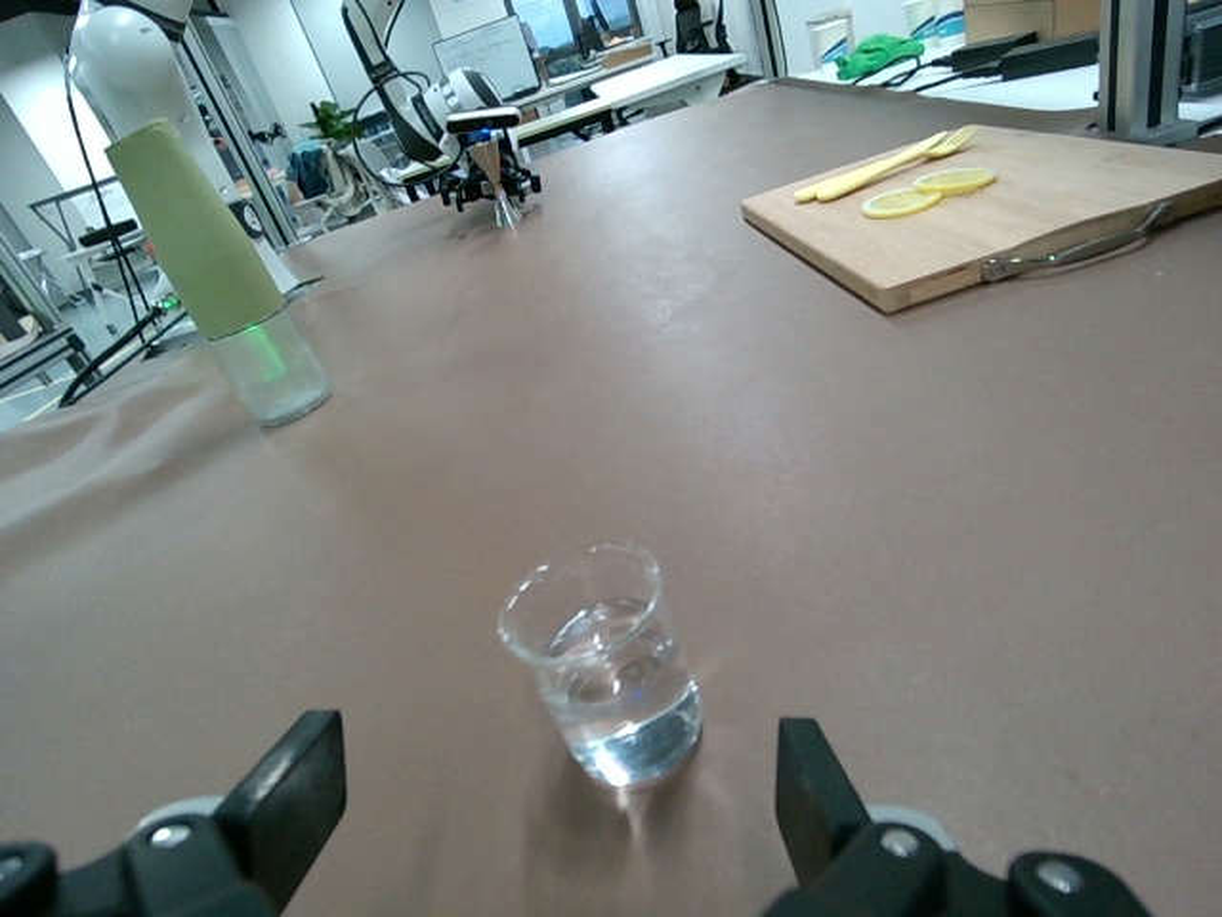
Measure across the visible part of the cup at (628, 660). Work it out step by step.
Physical size ≈ 4.3 cm
Edge pixels: (539, 689), (679, 645)
Size in pixels = √((679 − 539)² + (689 − 645)²) = 147 px
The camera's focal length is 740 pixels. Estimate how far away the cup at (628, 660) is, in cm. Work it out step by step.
Distance = focal length × physical size ÷ size in pixels = 740 × 4.3 ÷ 147 = 21.6 cm
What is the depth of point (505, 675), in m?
0.277
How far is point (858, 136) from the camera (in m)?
0.888
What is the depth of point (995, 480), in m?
0.288
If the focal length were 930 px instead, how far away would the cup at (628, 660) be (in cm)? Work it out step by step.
Distance = focal length × physical size ÷ size in pixels = 930 × 4.3 ÷ 147 = 27.2 cm
